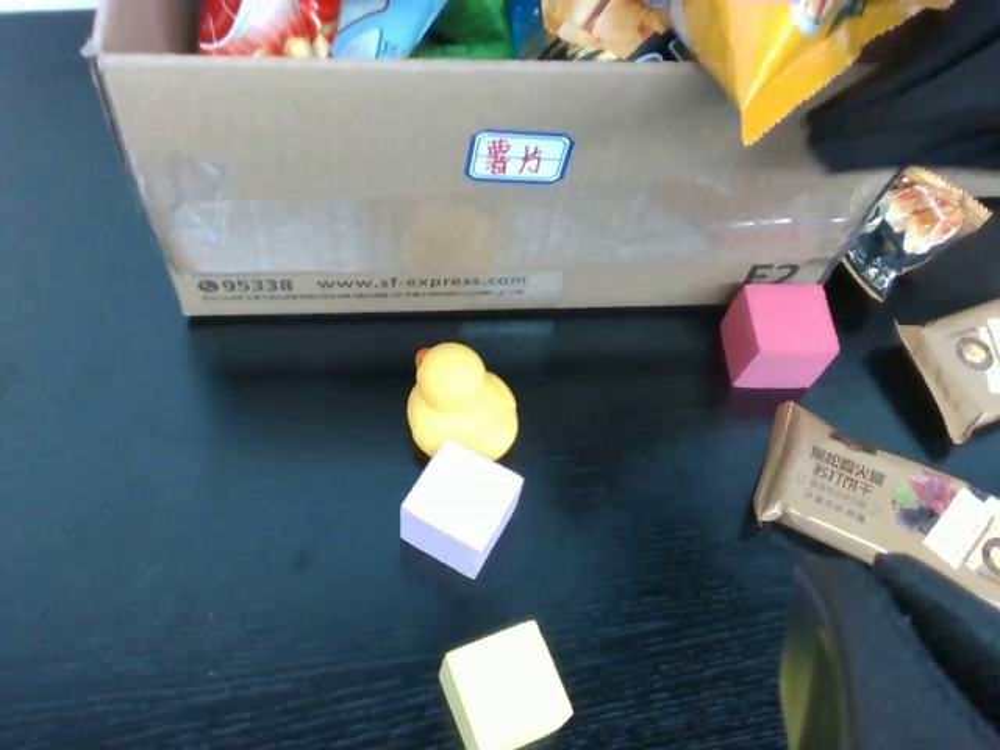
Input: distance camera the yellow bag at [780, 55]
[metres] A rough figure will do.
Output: 0.29
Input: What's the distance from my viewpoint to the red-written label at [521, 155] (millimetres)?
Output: 364
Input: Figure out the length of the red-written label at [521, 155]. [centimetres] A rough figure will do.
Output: 4
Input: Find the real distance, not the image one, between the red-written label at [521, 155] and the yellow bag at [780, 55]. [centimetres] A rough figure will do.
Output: 11
